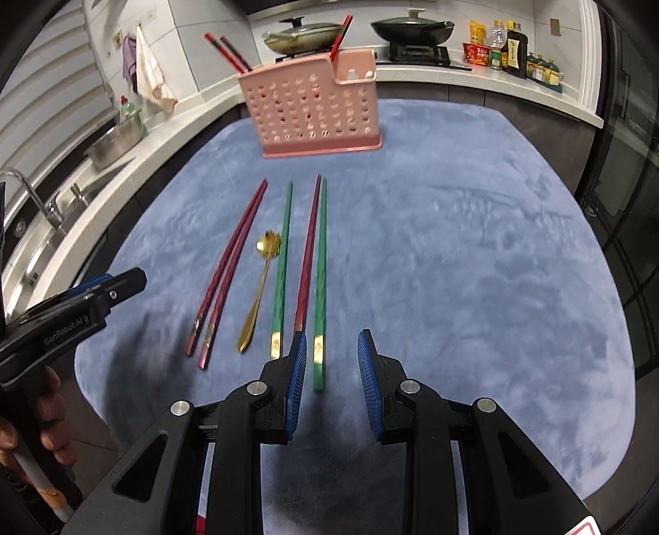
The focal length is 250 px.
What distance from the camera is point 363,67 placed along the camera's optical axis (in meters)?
0.266

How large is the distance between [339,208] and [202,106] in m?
0.778

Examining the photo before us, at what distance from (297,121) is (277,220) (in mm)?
159

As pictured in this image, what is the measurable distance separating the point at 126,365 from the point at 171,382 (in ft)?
0.264

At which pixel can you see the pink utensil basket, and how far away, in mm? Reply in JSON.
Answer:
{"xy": [312, 110], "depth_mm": 289}

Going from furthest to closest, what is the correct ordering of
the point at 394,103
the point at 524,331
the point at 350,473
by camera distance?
1. the point at 394,103
2. the point at 524,331
3. the point at 350,473

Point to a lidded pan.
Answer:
(302, 35)

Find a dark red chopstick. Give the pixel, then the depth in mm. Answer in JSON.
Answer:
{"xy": [307, 263], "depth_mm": 225}

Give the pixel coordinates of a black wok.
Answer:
(412, 29)

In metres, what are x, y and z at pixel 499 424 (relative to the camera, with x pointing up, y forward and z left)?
(-0.044, 0.054, -0.050)

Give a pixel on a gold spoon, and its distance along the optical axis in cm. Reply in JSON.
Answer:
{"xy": [259, 288], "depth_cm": 22.1}

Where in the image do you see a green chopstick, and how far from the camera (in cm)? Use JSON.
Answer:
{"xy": [320, 283], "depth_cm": 21.0}

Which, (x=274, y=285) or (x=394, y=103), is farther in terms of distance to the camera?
(x=394, y=103)

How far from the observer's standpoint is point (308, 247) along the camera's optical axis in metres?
0.237

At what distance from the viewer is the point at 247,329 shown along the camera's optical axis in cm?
19.6

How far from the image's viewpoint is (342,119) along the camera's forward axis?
0.297 meters

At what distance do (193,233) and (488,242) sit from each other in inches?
13.26

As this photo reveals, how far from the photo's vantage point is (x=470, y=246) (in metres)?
0.206

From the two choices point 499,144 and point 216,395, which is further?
point 499,144

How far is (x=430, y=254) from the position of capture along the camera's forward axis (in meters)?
0.209

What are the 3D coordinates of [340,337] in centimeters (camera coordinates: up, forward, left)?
(-4.4, 18.3, -0.6)

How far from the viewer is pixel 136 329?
8.68 inches

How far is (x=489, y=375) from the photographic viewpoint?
14.2 centimetres
